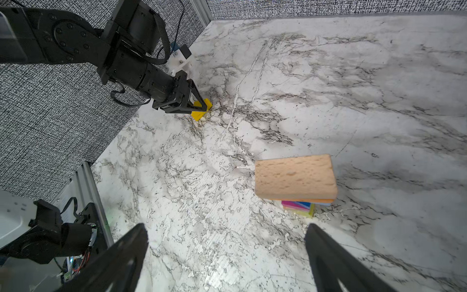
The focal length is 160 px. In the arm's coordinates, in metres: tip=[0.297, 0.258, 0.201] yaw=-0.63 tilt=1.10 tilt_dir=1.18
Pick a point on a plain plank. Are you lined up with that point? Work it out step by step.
Plain plank: pixel (294, 177)
Going straight down, the gripper lands at: (279, 246)
Gap right in the image ≈ 0.044 m
Gap up in the image ≈ 0.038 m
Image right, in the arm's axes = (cos(yaw), sin(yaw)) = (cos(-0.63), sin(-0.63)) = (0.808, -0.589)
Image up, in the arm's axes = (-sin(yaw), cos(yaw)) = (0.589, 0.808)
Move = gap right × image right + gap up × image up = 0.044 × (0.808, -0.589) + 0.038 × (0.589, 0.808) = (0.058, 0.005) m
Goal = tip + move = (0.297, 0.258) + (0.058, 0.005) = (0.355, 0.263) m
Distance to move = √(0.058² + 0.005²) = 0.058 m
Lined up (within 0.02 m)? 0.058 ≥ 0.02, so no
